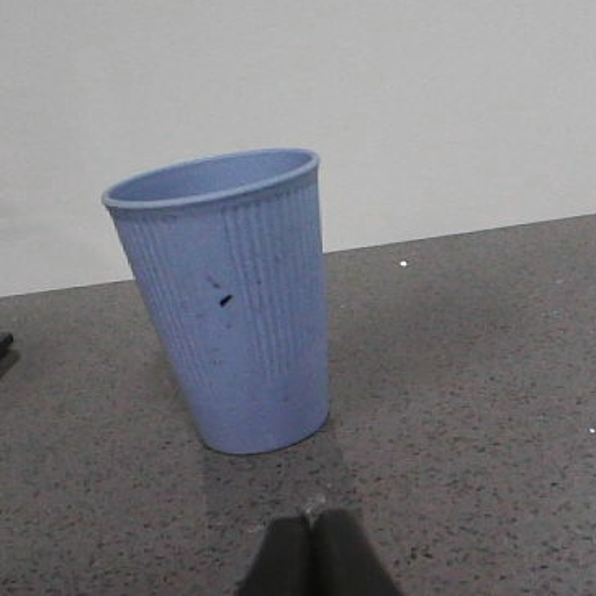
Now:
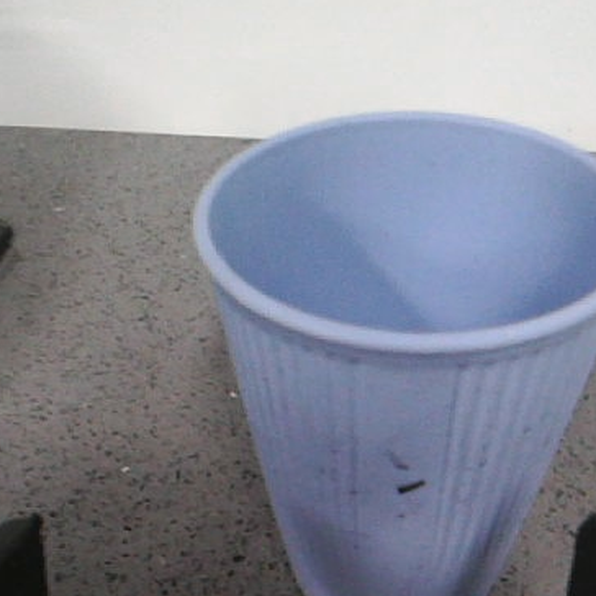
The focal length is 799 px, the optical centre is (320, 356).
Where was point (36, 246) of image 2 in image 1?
[30, 345]
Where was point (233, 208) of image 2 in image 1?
[126, 200]
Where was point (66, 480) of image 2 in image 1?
[56, 433]
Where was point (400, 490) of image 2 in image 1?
[221, 304]
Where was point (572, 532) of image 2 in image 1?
[376, 395]
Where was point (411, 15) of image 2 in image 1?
hidden
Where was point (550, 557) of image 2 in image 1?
[361, 407]
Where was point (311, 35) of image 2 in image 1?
hidden
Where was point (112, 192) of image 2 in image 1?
[82, 312]
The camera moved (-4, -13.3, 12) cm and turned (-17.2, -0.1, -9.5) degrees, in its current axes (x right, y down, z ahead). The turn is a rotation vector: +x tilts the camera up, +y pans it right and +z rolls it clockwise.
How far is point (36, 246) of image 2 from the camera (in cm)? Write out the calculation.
In image 1: (30, 345)
Lens distortion: small
Corrected for the turn = (30, 345) rotated by (17.2, 0.1, 9.5) degrees = (41, 46)
Parallax in y = 46 − 246 = -200 px
Pixels from centre = 46 − 356 = -310 px
Depth = (focal length × move down − pixels from centre × move ahead) ÷ parallax = (799 × (-13.3) − (-310) × 12) ÷ (-200) = (-10626.7 − (-3720)) ÷ (-200) = -6906.7 ÷ (-200) = 34.5 cm
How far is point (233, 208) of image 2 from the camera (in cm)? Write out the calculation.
In image 1: (126, 200)
Lens distortion: small
Corrected for the turn = (126, 200) rotated by (17.2, 0.1, 9.5) degrees = (158, -107)
Parallax in y = -107 − 208 = -315 px
Pixels from centre = -107 − 356 = -463 px
Depth = (focal length × move down − pixels from centre × move ahead) ÷ parallax = (799 × (-13.3) − (-463) × 12) ÷ (-315) = (-10626.7 − (-5556)) ÷ (-315) = -5070.7 ÷ (-315) = 16.1 cm
